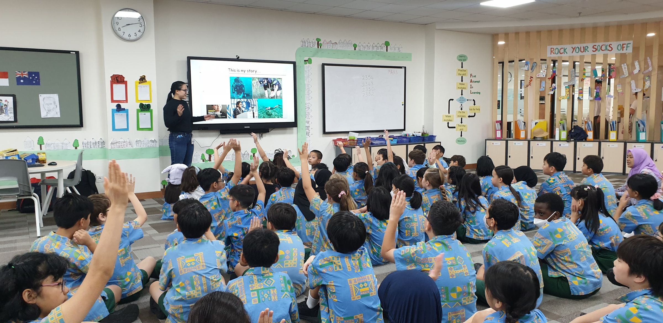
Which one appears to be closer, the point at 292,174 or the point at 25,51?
the point at 292,174

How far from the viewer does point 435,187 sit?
409 cm

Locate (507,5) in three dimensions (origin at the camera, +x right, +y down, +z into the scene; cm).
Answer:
(274, -243, 719)

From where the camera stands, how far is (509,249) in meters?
2.47

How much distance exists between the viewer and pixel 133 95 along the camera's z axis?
612cm

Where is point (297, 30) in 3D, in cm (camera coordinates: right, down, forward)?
(-56, -212, 749)

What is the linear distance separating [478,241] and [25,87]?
5537mm

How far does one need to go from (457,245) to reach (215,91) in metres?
5.26

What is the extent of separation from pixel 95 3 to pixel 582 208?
6.06 m

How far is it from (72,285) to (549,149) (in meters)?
8.53

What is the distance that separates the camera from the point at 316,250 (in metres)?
3.37

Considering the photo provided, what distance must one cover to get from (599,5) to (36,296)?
825 cm

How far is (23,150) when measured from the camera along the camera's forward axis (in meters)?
5.73

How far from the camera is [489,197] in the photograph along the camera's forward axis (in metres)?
4.69

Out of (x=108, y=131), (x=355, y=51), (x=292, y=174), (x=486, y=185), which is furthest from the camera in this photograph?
(x=355, y=51)

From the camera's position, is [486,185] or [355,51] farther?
[355,51]

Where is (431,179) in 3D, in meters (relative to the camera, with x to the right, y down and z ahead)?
(0.88, 0.16, 4.05)

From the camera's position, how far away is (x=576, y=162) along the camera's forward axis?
8.68 m

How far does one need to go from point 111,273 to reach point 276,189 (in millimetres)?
2987

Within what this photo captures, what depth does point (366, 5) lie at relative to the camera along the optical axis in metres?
7.04

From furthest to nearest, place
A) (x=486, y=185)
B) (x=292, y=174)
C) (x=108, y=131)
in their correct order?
(x=108, y=131) → (x=486, y=185) → (x=292, y=174)

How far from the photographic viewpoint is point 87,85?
6.00m

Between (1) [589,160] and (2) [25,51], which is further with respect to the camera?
(2) [25,51]
